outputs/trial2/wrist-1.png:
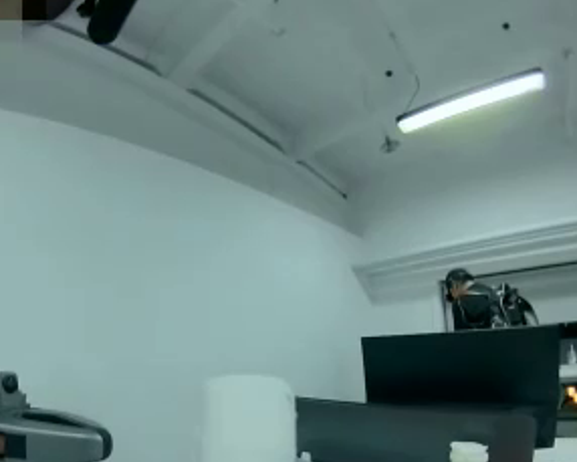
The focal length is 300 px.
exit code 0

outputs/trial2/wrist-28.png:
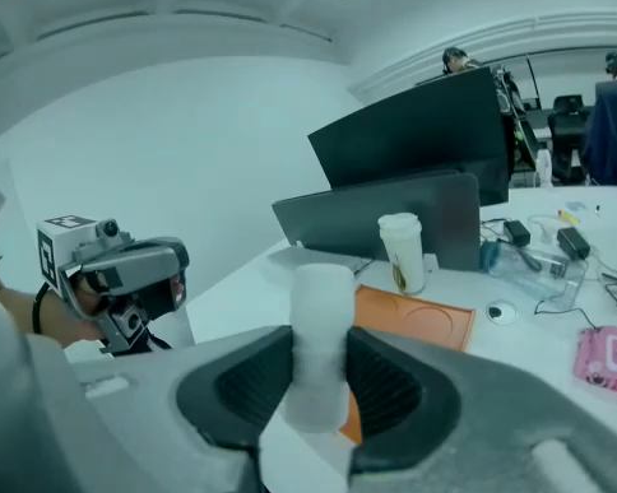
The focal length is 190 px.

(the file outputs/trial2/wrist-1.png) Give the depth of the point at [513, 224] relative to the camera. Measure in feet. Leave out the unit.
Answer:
10.3
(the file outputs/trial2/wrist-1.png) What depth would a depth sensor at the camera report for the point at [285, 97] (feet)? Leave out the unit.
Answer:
10.4
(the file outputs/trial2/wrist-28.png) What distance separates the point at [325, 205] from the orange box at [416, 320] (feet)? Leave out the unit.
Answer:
1.5
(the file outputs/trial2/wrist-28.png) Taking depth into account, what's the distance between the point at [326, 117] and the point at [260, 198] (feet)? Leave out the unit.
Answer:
5.0
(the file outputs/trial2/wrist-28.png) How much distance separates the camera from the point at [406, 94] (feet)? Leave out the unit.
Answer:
1.3
